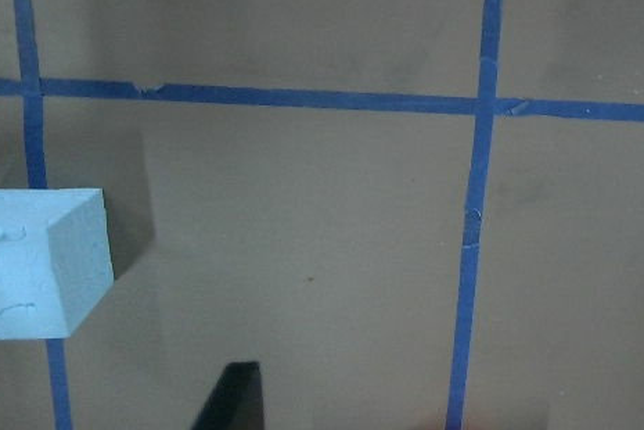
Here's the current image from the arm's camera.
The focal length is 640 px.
What distance along the pointing axis separates the jaws from the pale blue block at x=35, y=255 (inches)? Number only. -> 5.7
What's the left-right separation from the fingertips to the pale blue block at x=35, y=255 (inches)? Number only. Count right as positive. -> -7.4
